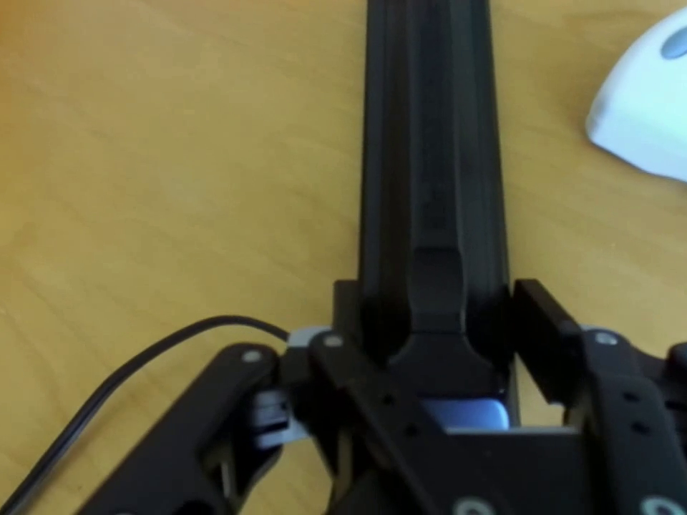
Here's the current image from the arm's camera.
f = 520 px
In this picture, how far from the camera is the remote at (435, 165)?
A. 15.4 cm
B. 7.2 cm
A
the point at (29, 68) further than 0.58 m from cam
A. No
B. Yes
A
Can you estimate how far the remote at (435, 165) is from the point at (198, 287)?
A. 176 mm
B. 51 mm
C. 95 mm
C
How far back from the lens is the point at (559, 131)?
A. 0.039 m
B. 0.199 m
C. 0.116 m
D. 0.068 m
B
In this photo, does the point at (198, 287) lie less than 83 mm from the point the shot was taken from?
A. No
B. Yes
A
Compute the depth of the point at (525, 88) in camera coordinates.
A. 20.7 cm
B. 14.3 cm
A
